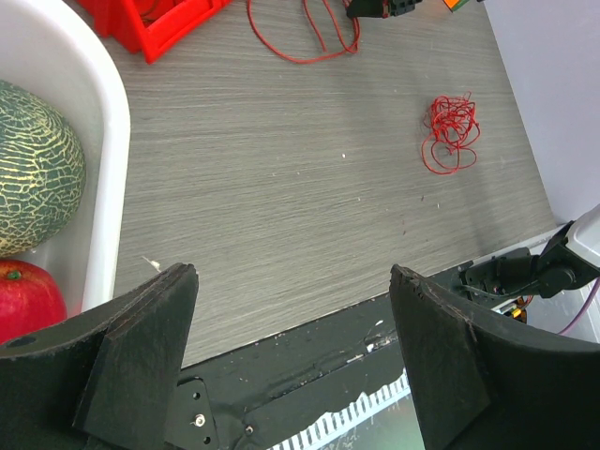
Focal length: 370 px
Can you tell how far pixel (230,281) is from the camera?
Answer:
0.378 meters
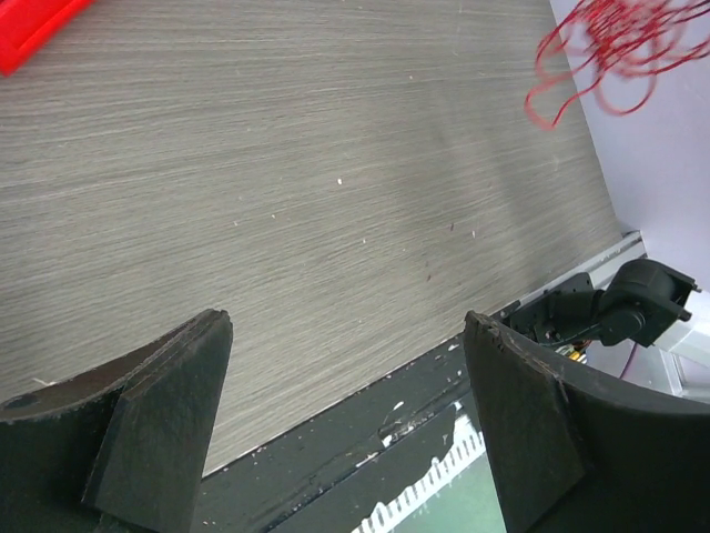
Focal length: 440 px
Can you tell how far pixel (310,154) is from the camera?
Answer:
0.404 meters
